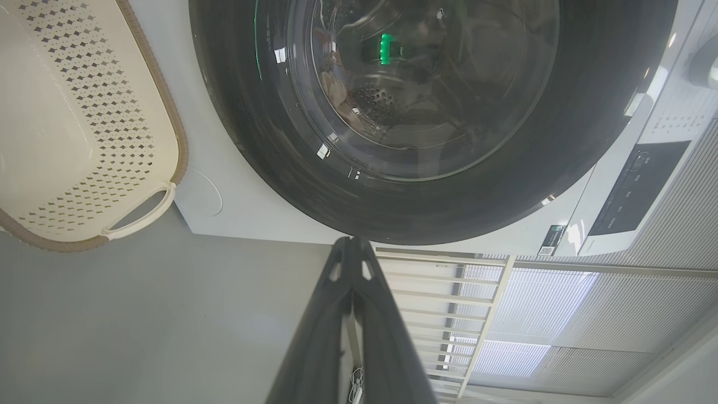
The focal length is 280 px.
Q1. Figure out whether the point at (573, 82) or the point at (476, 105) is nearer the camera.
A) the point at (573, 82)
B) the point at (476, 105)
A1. A

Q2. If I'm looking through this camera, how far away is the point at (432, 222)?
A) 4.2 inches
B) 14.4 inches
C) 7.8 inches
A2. B

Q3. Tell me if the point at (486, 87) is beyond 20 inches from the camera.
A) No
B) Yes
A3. A

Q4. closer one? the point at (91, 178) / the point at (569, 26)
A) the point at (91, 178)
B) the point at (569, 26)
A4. B

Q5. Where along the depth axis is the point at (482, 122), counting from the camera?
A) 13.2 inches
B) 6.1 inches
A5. A

